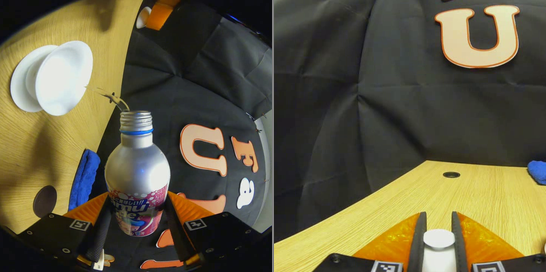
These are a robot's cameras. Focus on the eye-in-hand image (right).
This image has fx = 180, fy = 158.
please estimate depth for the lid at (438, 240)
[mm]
94 millimeters
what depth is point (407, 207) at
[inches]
13.2 inches
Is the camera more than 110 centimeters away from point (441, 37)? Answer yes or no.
no
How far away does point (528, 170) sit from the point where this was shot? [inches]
20.2 inches
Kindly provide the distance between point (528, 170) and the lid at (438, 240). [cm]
58.4 centimeters
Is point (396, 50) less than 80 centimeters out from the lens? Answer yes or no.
yes
